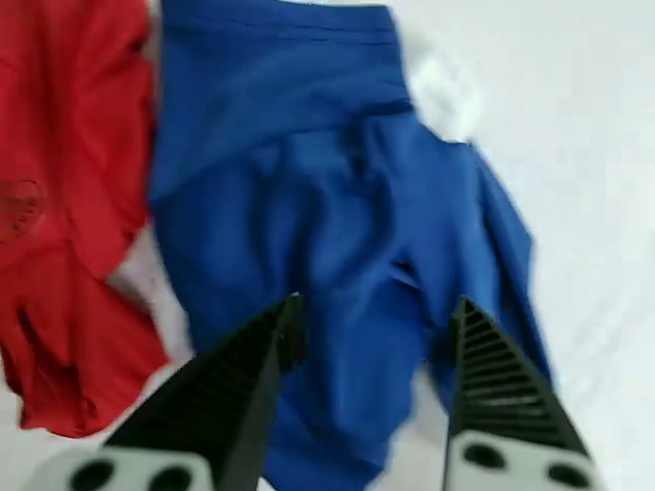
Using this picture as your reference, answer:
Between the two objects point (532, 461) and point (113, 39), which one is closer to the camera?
point (532, 461)

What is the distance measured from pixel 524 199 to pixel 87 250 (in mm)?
211

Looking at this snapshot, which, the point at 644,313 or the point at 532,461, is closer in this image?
the point at 532,461

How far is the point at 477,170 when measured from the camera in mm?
208

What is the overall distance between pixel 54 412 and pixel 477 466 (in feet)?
0.783

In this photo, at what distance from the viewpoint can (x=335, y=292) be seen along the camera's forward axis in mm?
196

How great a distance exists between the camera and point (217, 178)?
8.22 inches

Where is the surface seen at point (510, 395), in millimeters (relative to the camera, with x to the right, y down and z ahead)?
(36, 29, 91)

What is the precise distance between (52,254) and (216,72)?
121 millimetres

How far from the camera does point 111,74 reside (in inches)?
8.43

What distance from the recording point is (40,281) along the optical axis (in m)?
0.231

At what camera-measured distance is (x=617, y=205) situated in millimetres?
217

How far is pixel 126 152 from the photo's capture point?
0.218 meters

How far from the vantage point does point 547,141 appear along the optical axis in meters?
0.219

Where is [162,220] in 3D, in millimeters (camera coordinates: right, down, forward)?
(-78, -11, 217)

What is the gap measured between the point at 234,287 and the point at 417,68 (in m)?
0.135

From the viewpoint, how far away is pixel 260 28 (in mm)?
210

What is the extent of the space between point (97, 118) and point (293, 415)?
16.5 cm

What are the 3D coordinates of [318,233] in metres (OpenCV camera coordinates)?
(-0.004, -0.005, 0.196)

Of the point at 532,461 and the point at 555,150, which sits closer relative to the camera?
the point at 532,461

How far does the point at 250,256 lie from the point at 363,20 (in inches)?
4.68
